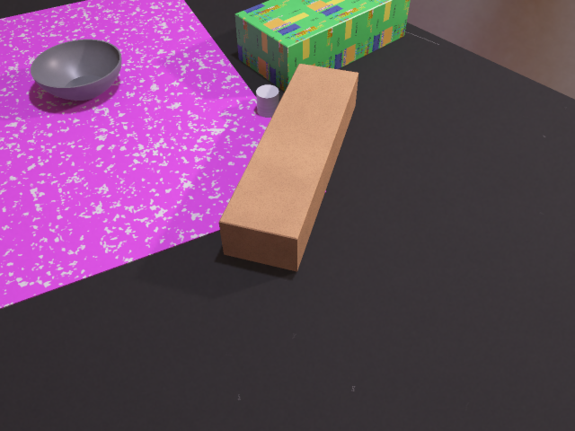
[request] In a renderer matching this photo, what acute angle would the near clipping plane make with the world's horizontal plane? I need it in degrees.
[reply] 42
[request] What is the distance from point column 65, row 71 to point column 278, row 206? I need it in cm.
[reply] 34
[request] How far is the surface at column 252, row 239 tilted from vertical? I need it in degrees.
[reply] 0
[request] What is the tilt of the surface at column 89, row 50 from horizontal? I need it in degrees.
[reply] 62
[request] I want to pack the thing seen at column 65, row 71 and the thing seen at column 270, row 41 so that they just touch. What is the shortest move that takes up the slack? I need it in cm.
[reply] 13
